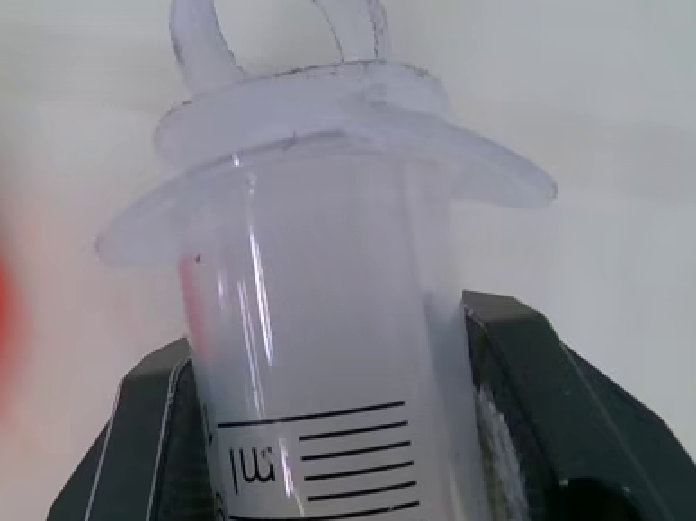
> distance from camera to point <232, 345>?
3.1 inches.
> From the camera, how far is point <454, 401>?
Estimated at 3.2 inches.
> Give the depth of point <355, 475> relative to the camera.
Point <355, 475> sits about 3.0 inches away.
> how far away is point <387, 229> from point <355, 65>
Looks like 0.7 inches.
